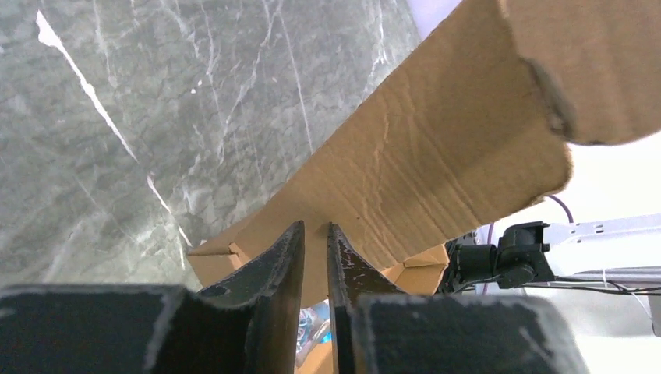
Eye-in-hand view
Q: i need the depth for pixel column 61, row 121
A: Roughly 20.0 cm
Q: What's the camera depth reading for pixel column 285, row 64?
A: Roughly 35.5 cm
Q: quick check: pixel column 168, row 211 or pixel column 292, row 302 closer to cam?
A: Pixel column 292, row 302
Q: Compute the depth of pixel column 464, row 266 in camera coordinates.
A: Roughly 55.6 cm
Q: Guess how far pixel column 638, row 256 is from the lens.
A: Roughly 41.7 cm
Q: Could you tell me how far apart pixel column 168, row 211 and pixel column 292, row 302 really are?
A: Roughly 16.9 cm
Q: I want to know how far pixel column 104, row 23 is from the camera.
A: Roughly 22.7 cm
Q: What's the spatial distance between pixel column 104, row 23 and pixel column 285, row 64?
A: Roughly 16.8 cm
